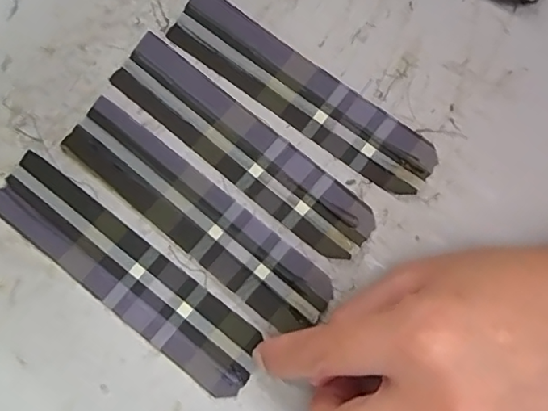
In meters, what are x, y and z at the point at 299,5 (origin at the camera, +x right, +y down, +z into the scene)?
(0.013, -0.100, 0.258)

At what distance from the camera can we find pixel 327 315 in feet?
0.78

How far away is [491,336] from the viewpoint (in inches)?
7.00

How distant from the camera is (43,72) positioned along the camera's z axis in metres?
0.26

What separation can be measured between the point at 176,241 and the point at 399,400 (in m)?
0.12

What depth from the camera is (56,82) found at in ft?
0.86

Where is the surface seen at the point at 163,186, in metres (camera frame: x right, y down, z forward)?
(-0.051, -0.009, 0.250)

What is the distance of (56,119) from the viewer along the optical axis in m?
0.26

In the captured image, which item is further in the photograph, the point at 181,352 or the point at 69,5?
the point at 69,5

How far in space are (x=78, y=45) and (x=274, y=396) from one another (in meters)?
0.19

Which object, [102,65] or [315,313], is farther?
[102,65]

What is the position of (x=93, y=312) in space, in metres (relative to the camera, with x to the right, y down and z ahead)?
(-0.079, 0.046, 0.243)

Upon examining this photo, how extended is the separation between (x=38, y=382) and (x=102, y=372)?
27mm

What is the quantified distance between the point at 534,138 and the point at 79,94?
8.55 inches

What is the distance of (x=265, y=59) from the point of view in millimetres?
256

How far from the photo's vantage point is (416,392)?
175 millimetres

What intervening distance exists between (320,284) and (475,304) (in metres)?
0.07

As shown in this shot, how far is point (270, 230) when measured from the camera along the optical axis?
24.4 cm

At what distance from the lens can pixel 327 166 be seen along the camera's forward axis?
24.7cm

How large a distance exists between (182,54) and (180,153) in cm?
5.0
